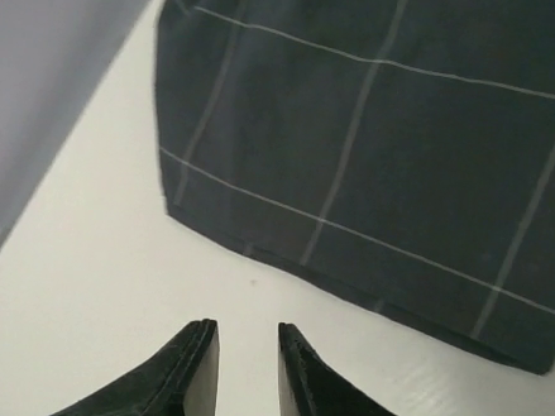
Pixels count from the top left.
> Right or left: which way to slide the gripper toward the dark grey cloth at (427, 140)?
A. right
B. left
A
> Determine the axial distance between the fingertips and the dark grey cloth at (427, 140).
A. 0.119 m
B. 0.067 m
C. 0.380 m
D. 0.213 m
A
